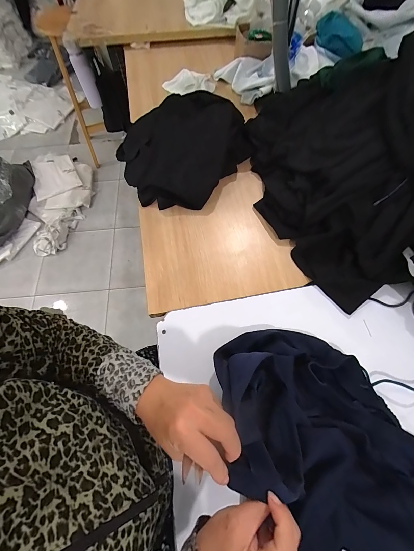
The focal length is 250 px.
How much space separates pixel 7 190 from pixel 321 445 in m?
1.700

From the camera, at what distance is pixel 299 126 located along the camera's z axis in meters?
0.647

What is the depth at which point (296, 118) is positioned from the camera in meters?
0.676

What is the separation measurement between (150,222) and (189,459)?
1.646 ft

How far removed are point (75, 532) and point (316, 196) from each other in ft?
1.989

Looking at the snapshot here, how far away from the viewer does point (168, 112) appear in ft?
2.398

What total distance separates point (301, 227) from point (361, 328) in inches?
9.33

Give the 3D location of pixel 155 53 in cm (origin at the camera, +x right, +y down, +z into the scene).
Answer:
(-20.7, -89.6, 102.1)

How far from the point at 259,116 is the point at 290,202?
1.087ft

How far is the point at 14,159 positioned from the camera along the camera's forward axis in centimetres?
173.5

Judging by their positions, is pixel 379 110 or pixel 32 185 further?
pixel 32 185

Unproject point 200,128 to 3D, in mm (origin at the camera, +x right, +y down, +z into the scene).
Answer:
(-17, -381, 658)

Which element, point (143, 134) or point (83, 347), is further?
point (143, 134)

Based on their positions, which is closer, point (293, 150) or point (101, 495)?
point (101, 495)

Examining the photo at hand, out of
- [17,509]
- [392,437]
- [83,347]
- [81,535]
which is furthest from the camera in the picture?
[392,437]

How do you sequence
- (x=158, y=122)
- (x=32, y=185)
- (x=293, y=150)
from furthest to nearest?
(x=32, y=185), (x=158, y=122), (x=293, y=150)

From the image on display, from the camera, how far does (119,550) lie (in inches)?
8.27

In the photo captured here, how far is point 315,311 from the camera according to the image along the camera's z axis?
513mm

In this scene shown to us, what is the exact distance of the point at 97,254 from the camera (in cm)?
146.0

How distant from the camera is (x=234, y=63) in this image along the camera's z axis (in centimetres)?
87.8

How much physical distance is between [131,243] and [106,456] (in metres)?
1.304

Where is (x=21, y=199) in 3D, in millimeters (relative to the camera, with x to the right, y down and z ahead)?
(-1052, -430, 1439)

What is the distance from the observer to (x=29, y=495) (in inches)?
7.21
